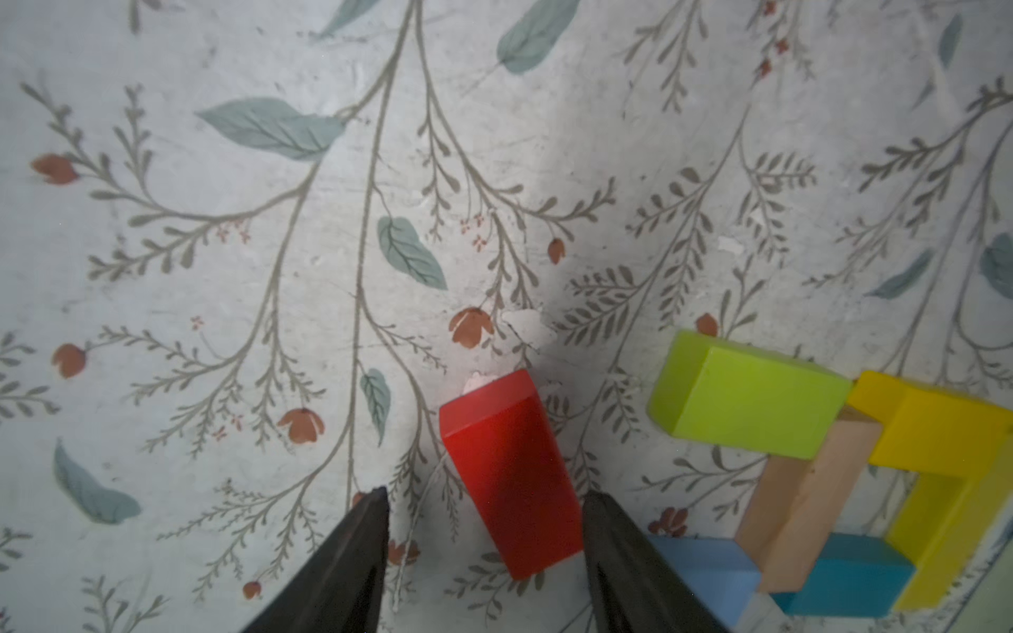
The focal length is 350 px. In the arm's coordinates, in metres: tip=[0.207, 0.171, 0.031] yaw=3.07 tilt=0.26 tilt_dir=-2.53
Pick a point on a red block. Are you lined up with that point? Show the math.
Red block: pixel (510, 471)
Where the gripper would land: (486, 485)
Offset right in the image ≈ 0.008 m
Offset up in the image ≈ 0.005 m
Image right, in the arm's axes = (cos(yaw), sin(yaw)) = (cos(3.07), sin(3.07)) = (-0.997, 0.072)
Image up, in the arm's axes = (-sin(yaw), cos(yaw)) = (-0.072, -0.997)
Move = offset right × image right + offset up × image up = 0.008 × (-0.997, 0.072) + 0.005 × (-0.072, -0.997) = (-0.008, -0.004) m
Target = tip + move = (0.207, 0.171) + (-0.008, -0.004) = (0.199, 0.167) m
Length of the move = √((-0.008)² + (-0.004)²) = 0.009 m
Lined up (within 0.02 m)? 0.009 < 0.02, so yes
